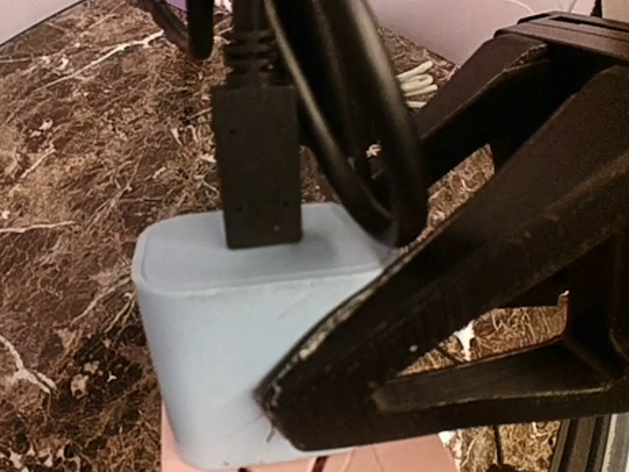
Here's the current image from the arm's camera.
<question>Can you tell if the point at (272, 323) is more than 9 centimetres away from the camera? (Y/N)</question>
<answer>N</answer>
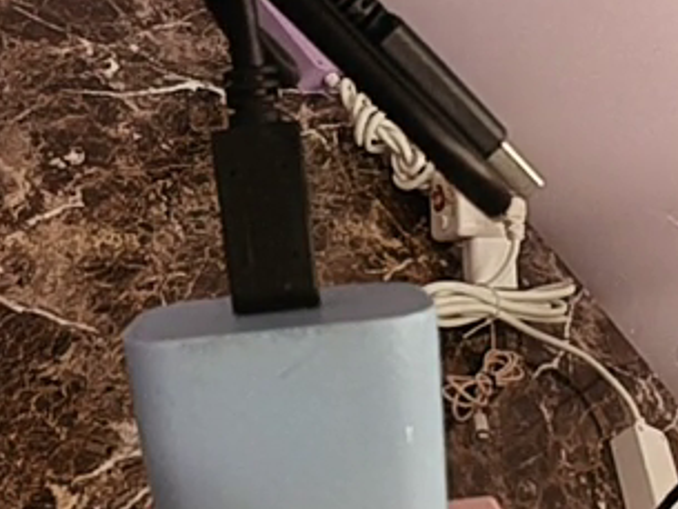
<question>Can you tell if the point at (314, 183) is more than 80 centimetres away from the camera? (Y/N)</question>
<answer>N</answer>
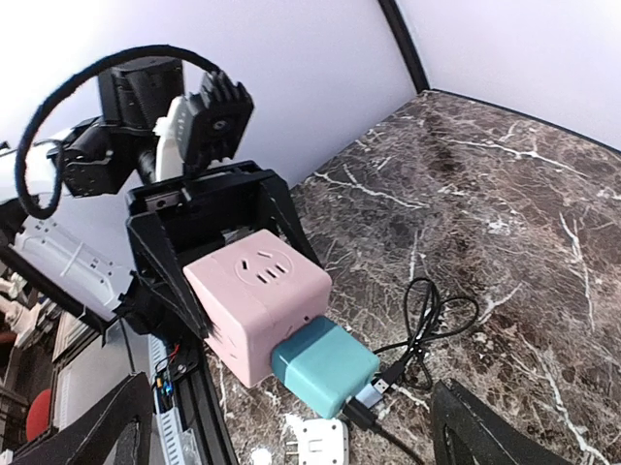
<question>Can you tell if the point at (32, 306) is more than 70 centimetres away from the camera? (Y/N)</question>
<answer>Y</answer>
